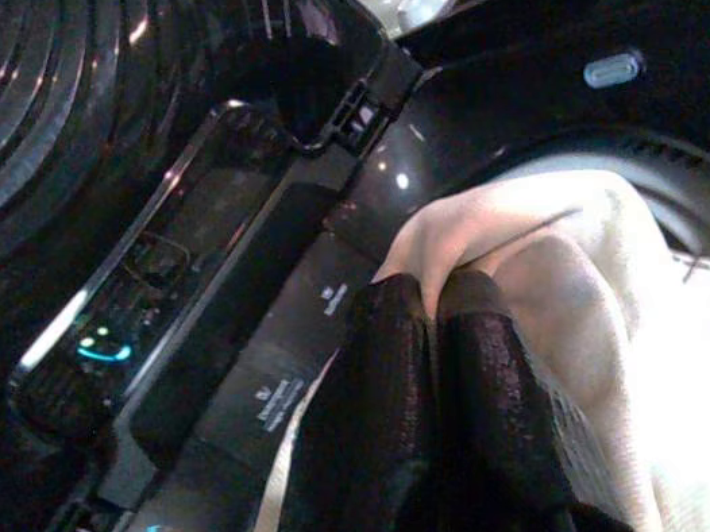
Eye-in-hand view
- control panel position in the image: (174, 272)
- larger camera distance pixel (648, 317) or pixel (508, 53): pixel (508, 53)
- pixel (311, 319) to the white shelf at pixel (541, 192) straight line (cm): no white shelf visible
